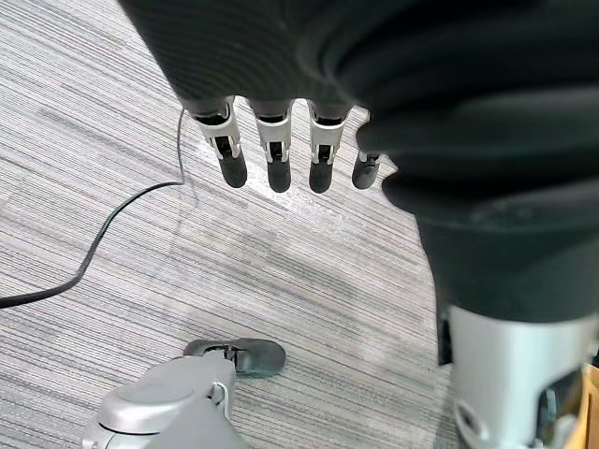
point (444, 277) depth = 60mm
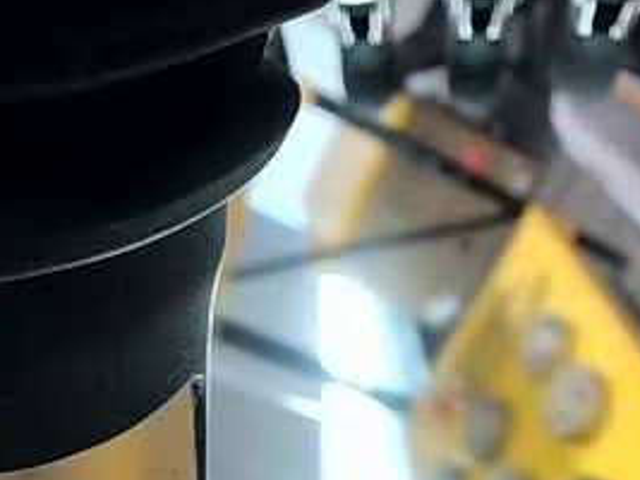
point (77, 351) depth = 73mm
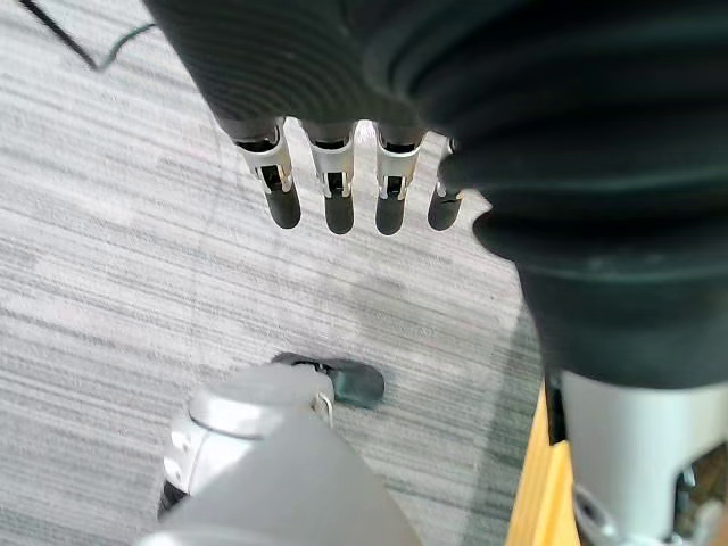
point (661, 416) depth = 53mm
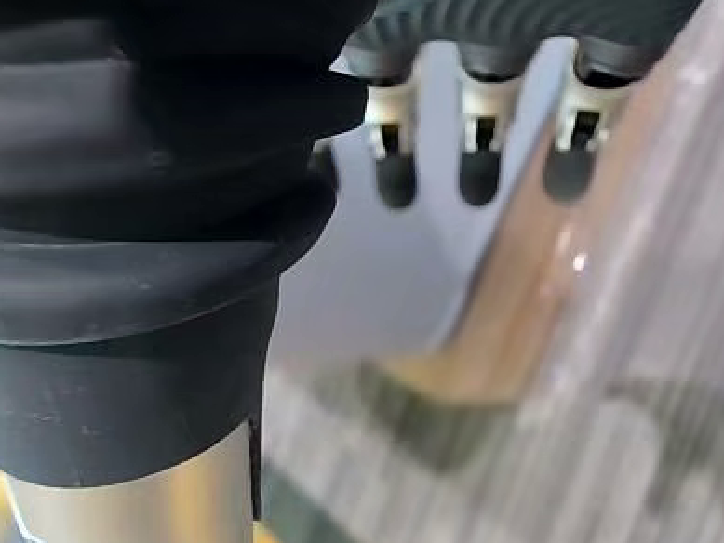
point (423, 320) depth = 554mm
